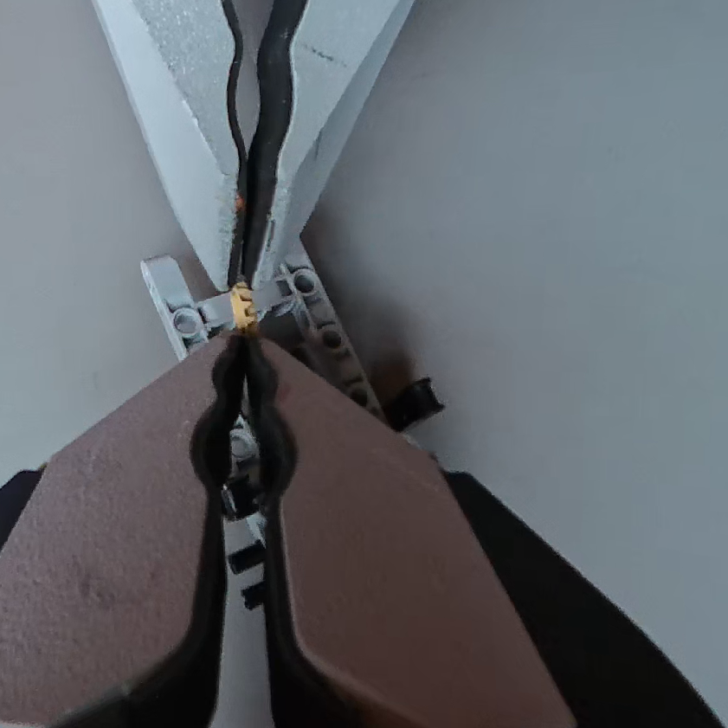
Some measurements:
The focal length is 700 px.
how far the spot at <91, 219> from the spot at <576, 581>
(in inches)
Looks like 6.3 inches.

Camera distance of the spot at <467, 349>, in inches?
About 7.4 inches.

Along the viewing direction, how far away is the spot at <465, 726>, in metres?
Somewhere near 0.065 metres.

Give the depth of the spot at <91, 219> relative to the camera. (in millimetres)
Estimated at 189 millimetres.

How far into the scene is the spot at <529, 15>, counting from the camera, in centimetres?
Roughly 21.7 centimetres.

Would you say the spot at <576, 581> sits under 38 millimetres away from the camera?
no

